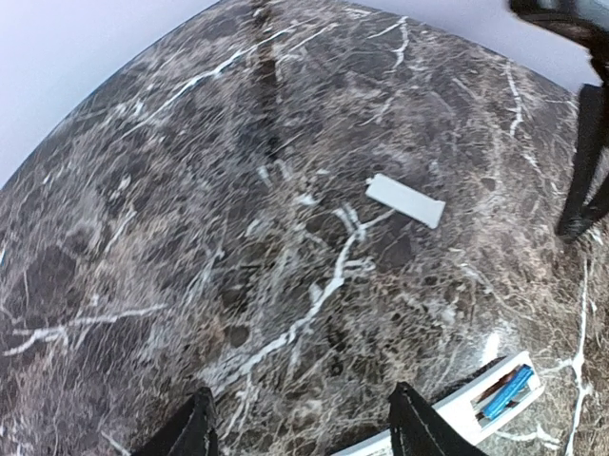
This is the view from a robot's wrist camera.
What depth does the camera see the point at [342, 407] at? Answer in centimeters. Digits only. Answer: 18.1
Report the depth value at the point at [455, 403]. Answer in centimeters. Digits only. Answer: 16.0
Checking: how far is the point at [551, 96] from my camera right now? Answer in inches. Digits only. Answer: 13.2
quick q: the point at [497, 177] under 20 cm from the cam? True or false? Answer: False
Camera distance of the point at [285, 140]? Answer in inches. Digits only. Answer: 11.2
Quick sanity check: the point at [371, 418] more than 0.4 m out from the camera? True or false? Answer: False
